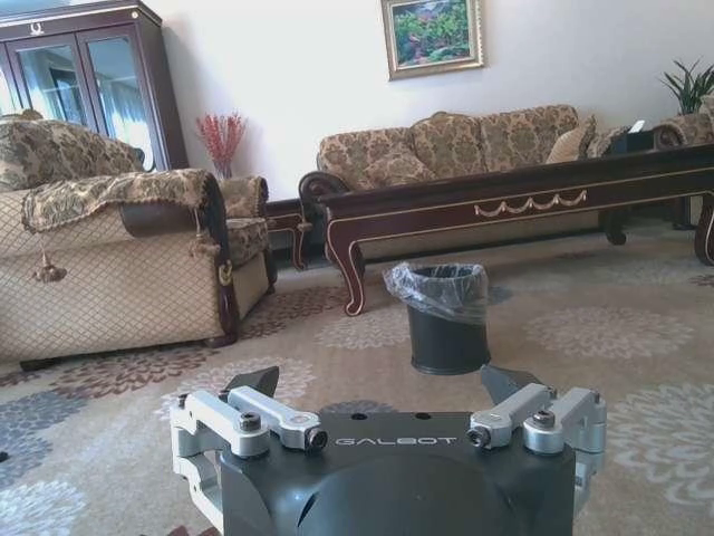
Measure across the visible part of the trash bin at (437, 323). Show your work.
True size: about 32.2 cm
Opposite edges: (435, 265), (439, 374)
Apparent size = sqrt((439 - 435)^2 + (374 - 265)^2) = 109 px
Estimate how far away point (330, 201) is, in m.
1.692
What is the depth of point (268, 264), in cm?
244.7
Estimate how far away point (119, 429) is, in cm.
113.7
